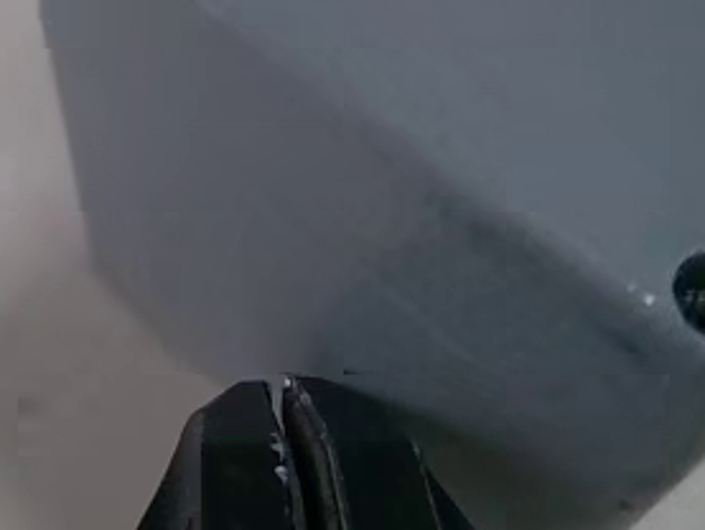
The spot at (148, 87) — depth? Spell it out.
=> Ninety-two millimetres.
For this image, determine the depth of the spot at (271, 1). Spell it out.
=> Eighty-one millimetres.
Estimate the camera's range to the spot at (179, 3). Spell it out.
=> Eighty-two millimetres.
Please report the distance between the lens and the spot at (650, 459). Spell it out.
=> Seventy-seven millimetres.
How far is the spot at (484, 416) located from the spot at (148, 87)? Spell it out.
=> Forty-two millimetres.
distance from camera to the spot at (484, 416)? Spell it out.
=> Eighty-two millimetres.
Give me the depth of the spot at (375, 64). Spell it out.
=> Seventy-eight millimetres.
